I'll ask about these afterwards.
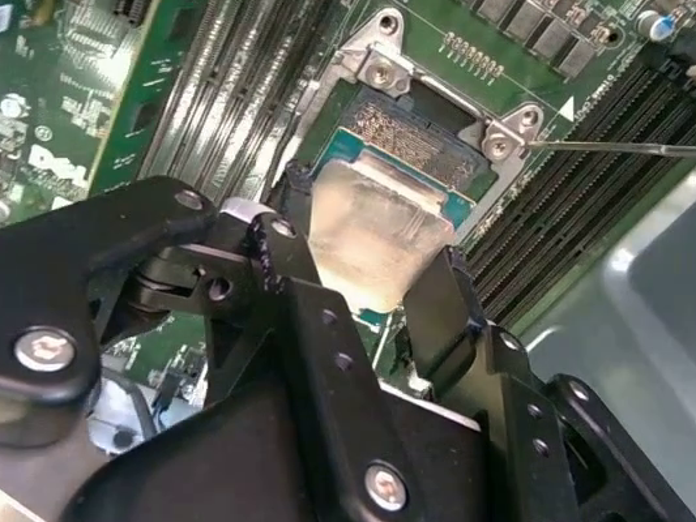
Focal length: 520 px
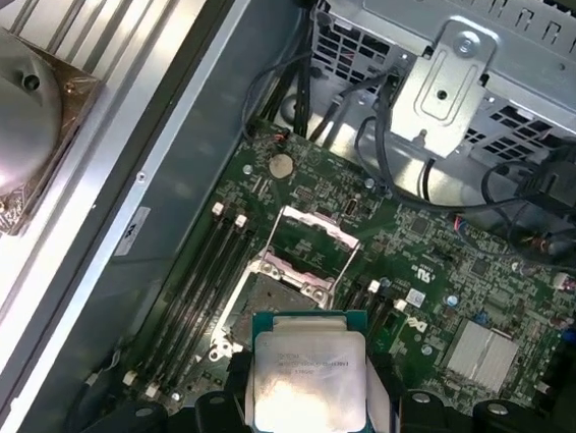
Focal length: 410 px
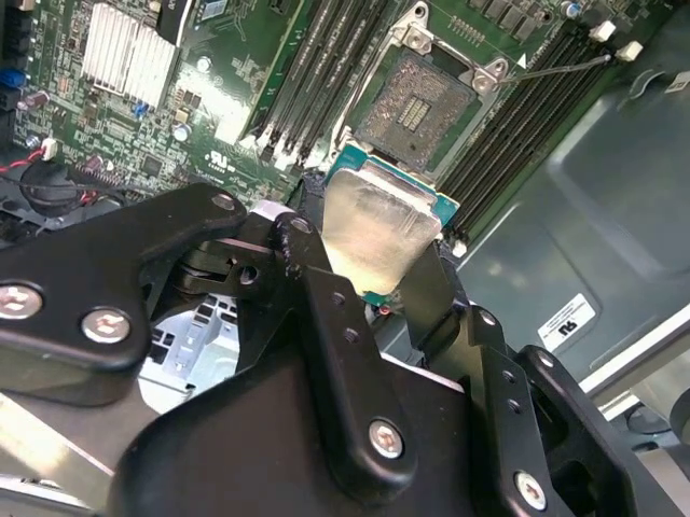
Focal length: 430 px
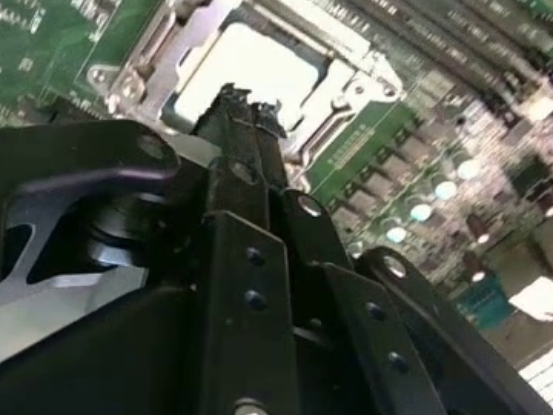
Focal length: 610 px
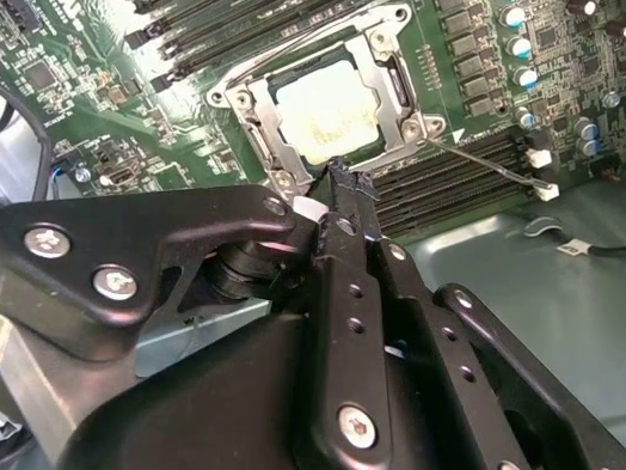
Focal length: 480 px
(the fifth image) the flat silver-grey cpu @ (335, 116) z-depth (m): 0.225
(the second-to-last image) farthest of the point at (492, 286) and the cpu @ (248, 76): point at (492, 286)
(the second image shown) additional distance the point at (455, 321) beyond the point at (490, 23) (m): 0.070
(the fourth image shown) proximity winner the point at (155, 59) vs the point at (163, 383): point at (163, 383)
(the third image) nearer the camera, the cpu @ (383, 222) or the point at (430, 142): cpu @ (383, 222)
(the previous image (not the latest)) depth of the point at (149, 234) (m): 0.110
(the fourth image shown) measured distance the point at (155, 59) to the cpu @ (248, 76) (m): 0.034
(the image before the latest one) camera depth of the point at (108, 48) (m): 0.215
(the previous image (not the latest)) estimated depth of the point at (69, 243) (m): 0.102
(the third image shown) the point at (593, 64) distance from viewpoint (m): 0.238
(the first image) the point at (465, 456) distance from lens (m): 0.084
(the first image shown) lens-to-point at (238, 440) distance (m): 0.065
